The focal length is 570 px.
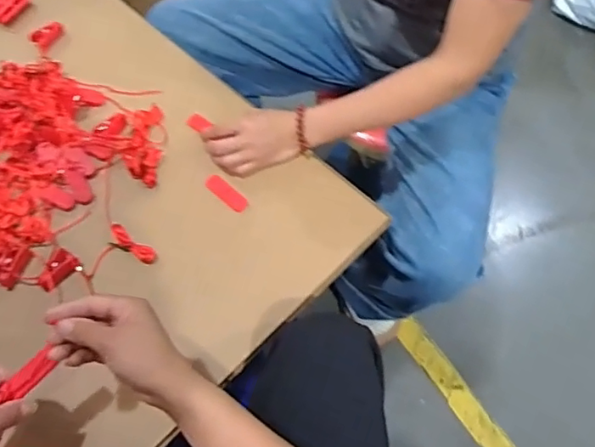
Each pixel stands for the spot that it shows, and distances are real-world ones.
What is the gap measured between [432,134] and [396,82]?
0.126m

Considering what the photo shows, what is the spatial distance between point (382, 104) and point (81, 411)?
1.575 ft

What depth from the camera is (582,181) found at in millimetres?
1204

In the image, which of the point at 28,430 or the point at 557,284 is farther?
the point at 557,284

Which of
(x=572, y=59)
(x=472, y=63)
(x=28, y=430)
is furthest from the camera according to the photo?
(x=572, y=59)

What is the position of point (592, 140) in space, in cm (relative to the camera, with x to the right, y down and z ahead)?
(67.4, -18.9, 128.9)

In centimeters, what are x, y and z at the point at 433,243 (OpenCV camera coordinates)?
(16.8, 2.4, 70.5)

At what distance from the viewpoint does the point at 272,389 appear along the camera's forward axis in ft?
1.878

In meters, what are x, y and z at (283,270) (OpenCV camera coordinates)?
(-0.016, 0.055, 0.675)

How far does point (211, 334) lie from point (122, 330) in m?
0.165

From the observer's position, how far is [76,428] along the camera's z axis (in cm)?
59.7

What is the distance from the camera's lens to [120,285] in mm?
660

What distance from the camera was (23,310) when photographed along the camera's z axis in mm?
668

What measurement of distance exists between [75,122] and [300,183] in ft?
0.987

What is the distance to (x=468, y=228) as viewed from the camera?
0.712 meters

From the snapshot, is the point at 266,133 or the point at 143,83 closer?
the point at 266,133

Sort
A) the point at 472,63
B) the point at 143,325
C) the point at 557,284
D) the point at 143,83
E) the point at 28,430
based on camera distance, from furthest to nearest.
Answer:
the point at 557,284 > the point at 143,83 > the point at 472,63 > the point at 28,430 > the point at 143,325

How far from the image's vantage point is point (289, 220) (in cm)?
69.9

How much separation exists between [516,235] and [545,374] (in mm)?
271

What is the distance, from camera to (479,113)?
0.777m

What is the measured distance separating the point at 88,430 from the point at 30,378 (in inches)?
4.48

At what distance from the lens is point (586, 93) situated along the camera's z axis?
1.331 meters

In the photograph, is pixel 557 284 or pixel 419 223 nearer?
pixel 419 223
